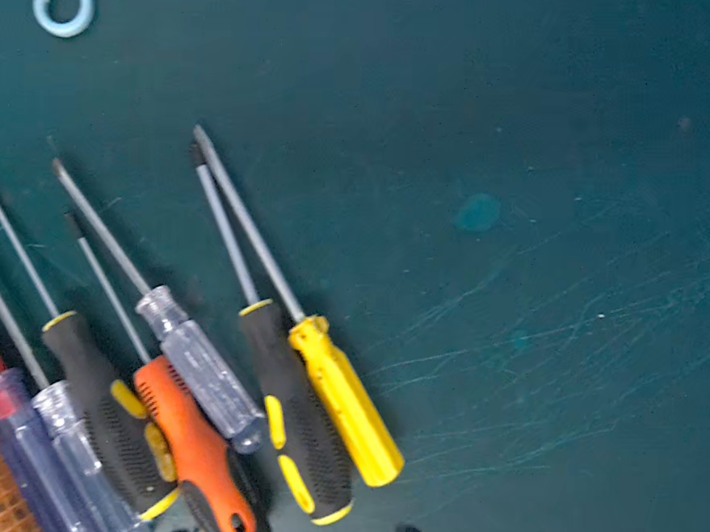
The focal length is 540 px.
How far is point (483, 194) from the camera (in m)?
0.239
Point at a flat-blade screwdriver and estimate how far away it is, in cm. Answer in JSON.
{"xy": [376, 455], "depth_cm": 21.5}
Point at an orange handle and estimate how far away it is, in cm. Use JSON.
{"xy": [199, 452], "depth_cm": 21.6}
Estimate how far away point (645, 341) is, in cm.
23.4
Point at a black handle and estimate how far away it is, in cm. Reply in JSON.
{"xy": [118, 421], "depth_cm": 21.4}
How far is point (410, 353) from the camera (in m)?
0.236
